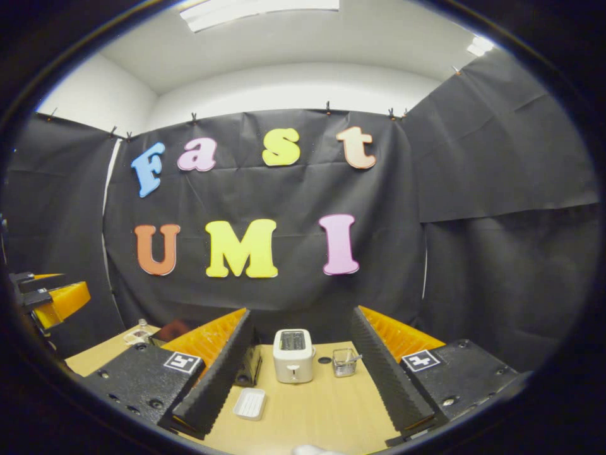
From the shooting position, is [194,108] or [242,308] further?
[194,108]

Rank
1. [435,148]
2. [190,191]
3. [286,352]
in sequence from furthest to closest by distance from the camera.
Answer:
1. [190,191]
2. [435,148]
3. [286,352]

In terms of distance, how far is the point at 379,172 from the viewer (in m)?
0.955

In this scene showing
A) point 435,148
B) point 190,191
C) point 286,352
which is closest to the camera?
point 286,352

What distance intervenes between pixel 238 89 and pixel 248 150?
0.680 m

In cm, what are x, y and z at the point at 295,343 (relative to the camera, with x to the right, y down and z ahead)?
(-2.2, 44.5, 58.1)

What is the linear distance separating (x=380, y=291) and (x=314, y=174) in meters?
0.734

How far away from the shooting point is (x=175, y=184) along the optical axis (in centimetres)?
91.7

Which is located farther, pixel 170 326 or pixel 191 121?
pixel 191 121

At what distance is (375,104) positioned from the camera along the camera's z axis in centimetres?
103.9

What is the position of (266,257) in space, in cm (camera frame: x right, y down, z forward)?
(-16.7, 15.7, 91.3)

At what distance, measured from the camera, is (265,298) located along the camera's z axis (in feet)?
2.868

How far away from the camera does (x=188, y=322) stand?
2.100 feet

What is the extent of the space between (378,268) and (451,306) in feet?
1.446

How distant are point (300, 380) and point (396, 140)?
1.358m

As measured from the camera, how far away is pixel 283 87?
1052 mm

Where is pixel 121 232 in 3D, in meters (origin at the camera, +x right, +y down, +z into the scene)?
(-1.100, 0.023, 0.849)

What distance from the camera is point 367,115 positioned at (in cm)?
101.5

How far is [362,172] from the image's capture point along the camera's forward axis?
0.972m

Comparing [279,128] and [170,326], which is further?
[279,128]

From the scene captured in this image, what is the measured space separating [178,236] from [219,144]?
60.3 centimetres

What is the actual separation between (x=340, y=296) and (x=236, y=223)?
633 mm

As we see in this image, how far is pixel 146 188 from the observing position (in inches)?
34.70
